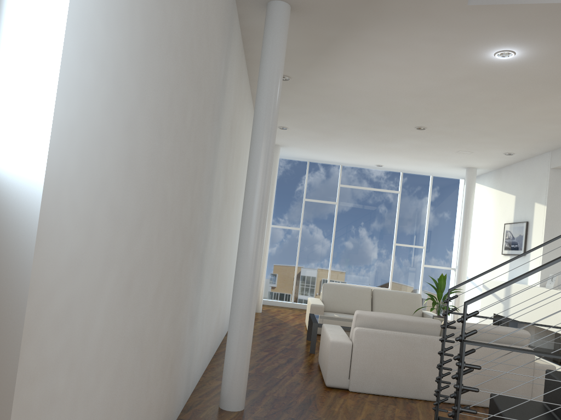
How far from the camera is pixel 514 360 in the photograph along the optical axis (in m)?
3.42

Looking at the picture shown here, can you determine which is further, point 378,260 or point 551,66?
point 378,260

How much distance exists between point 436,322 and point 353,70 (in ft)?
6.65

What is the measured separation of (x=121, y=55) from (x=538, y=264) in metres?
5.59

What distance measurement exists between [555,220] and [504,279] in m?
1.14

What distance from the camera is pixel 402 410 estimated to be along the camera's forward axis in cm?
313

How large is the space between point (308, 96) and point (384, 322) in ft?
7.42

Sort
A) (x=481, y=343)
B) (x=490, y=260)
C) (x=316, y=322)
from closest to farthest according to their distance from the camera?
(x=481, y=343)
(x=316, y=322)
(x=490, y=260)

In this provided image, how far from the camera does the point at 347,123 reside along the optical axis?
17.7 ft

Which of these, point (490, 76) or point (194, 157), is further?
point (490, 76)

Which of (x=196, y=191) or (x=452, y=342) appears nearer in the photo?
(x=196, y=191)

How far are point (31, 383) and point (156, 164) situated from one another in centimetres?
84

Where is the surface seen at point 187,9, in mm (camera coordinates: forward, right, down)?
(1739, -335, -767)

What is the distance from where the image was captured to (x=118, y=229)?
1.27 m

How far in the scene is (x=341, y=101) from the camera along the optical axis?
4.65 m

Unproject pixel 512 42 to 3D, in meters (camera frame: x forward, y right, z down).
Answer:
(3.06, 1.46, -1.14)

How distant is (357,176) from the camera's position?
801 centimetres

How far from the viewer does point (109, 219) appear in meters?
1.19

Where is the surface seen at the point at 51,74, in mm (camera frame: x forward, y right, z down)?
(856, -403, -262)

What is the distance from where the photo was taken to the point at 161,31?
1452mm

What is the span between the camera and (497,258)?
260 inches

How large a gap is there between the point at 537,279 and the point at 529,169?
141 centimetres

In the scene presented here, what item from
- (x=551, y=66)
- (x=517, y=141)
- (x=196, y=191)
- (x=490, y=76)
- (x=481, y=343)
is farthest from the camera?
(x=517, y=141)
